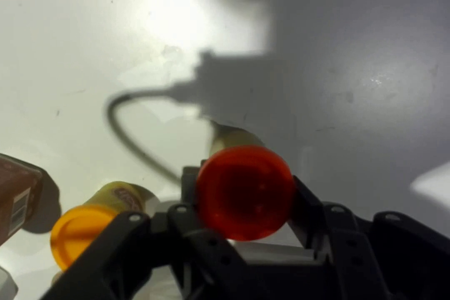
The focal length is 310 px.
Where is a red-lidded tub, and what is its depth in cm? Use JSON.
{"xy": [244, 191], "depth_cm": 14.9}
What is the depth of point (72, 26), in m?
0.193
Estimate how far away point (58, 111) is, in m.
0.211
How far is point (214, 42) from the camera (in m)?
0.186
